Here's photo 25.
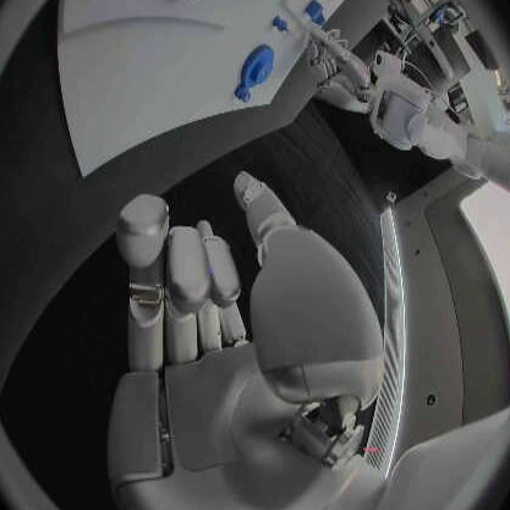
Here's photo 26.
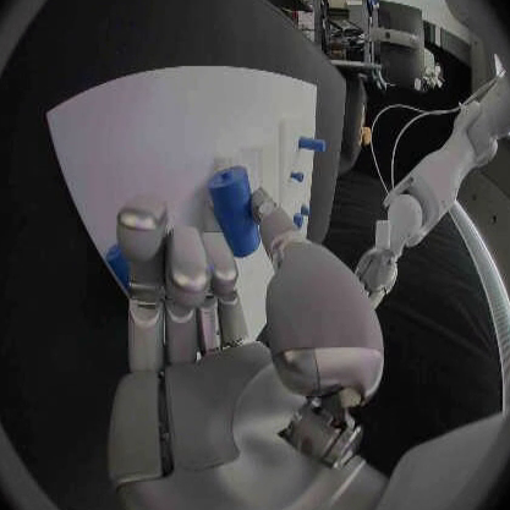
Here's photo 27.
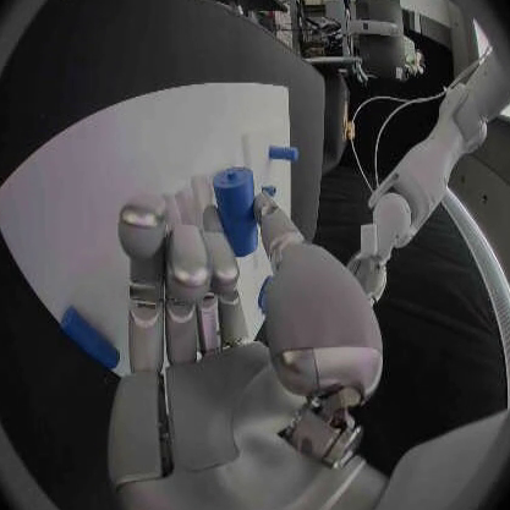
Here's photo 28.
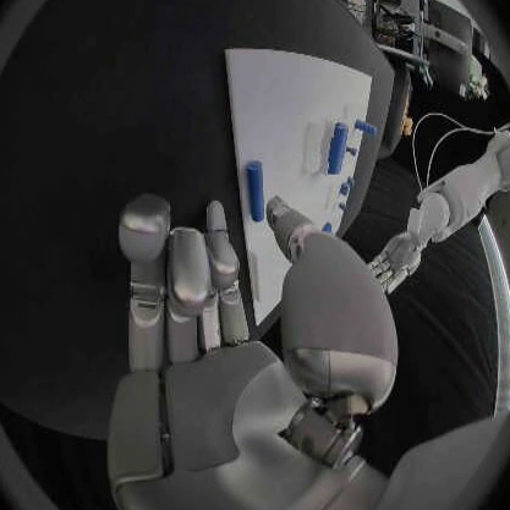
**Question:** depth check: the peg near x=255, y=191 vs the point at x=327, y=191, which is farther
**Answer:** the point at x=327, y=191

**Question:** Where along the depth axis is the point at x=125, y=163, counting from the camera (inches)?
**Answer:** around 3.4 inches

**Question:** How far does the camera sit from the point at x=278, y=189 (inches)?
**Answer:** around 7.6 inches

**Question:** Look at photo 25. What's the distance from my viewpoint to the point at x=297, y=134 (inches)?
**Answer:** around 55.3 inches

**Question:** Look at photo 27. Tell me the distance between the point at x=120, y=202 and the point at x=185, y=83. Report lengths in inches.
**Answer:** around 3.9 inches

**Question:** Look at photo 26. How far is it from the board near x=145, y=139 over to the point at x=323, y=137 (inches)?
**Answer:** around 16.2 inches

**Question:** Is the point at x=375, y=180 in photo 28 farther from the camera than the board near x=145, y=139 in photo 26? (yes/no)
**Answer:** yes

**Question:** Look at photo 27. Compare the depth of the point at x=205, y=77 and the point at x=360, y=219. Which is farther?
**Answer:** the point at x=360, y=219

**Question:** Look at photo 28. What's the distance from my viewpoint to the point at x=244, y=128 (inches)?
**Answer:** around 5.1 inches

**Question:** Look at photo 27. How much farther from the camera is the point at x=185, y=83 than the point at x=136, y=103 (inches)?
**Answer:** around 1.0 inches

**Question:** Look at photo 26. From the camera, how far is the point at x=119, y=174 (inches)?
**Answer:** around 3.2 inches

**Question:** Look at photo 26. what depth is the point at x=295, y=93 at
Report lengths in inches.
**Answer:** around 7.9 inches

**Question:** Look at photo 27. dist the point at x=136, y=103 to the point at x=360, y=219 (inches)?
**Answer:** around 71.1 inches

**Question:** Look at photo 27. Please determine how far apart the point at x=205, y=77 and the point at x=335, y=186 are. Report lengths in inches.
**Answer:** around 89.7 inches

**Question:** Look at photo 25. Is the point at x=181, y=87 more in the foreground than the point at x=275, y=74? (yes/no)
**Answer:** yes

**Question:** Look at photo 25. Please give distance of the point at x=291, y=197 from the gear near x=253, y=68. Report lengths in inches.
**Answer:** around 35.4 inches

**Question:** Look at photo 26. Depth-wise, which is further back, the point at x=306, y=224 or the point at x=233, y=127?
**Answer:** the point at x=306, y=224

